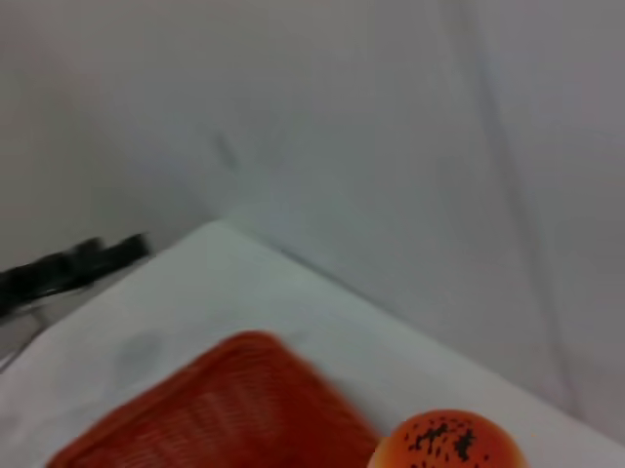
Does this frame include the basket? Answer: yes
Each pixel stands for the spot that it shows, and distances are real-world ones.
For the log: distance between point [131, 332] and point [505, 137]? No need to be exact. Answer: about 549 mm
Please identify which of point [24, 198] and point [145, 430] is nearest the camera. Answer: point [145, 430]
